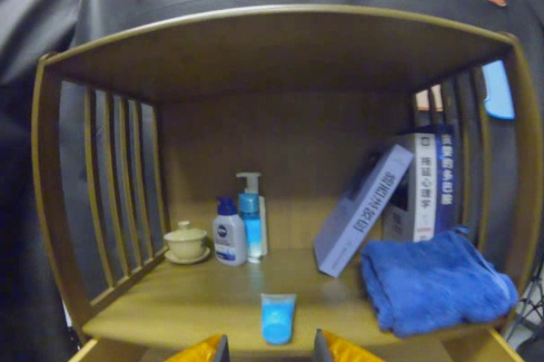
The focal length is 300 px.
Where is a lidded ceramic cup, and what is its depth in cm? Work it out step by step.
Pixel: (185, 241)
Edge pixels: (164, 243), (209, 243)
Size in the image = 209 - 164 = 45 px
Real size: about 8.8 cm
Depth = focal length * real size / size in the image = 300 * 8.8 / 45 = 58.7 cm
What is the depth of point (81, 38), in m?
0.544
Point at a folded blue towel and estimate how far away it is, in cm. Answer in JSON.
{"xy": [434, 282], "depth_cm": 29.6}
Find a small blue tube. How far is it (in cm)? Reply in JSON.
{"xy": [277, 317], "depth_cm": 29.4}
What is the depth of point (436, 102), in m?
0.448
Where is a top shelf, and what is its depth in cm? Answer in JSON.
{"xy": [275, 45], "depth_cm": 31.9}
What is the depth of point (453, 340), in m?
0.357
